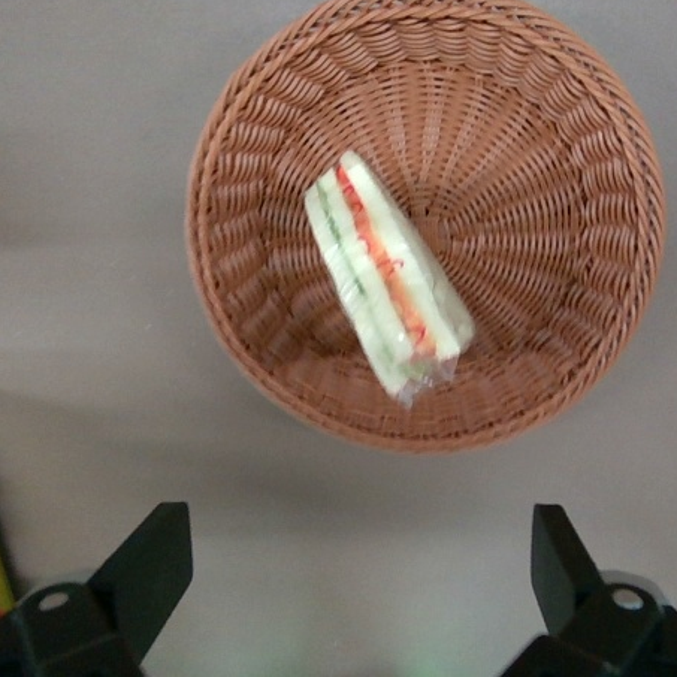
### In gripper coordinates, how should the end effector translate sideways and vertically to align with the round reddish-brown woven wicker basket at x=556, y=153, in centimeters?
Move the gripper 10.9 centimeters to the right and 12.7 centimeters up.

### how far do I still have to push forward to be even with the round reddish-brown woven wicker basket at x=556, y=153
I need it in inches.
Estimated 9.3 inches.

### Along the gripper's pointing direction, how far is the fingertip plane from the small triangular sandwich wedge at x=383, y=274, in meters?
Roughly 0.174 meters ahead of the tips.

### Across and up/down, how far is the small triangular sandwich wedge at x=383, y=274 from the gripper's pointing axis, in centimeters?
The in-plane displacement from the gripper axis to the small triangular sandwich wedge at x=383, y=274 amounts to 0.1 centimeters to the left and 5.3 centimeters up.

